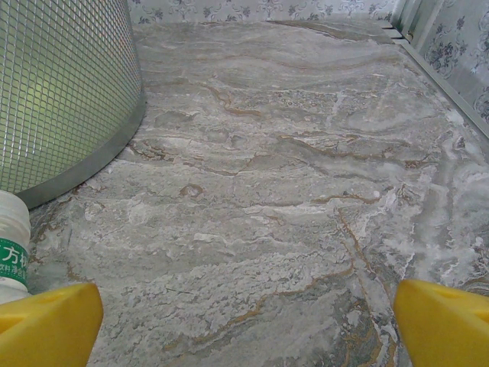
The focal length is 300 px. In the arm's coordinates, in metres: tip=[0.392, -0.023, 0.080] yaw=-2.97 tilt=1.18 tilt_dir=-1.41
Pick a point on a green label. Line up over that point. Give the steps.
Green label: pixel (11, 252)
Spot straight below the gripper: (246, 347)
Error right in the image ≈ -0.107 m
Error up in the image ≈ 0.033 m
Image right, in the arm's axes = (cos(yaw), sin(yaw)) = (cos(-2.97), sin(-2.97)) = (-0.985, -0.171)
Image up, in the arm's axes = (-sin(yaw), cos(yaw)) = (0.171, -0.985)
Move = error right × image right + error up × image up = -0.107 × (-0.985, -0.171) + 0.033 × (0.171, -0.985) = (0.111, -0.014) m
New position = tip + move = (0.392, -0.023) + (0.111, -0.014) = (0.503, -0.037) m
Distance to move = √(0.111² + (-0.014)²) = 0.112 m
Lined up already (within 0.02 m)? 0.112 ≥ 0.02, so no
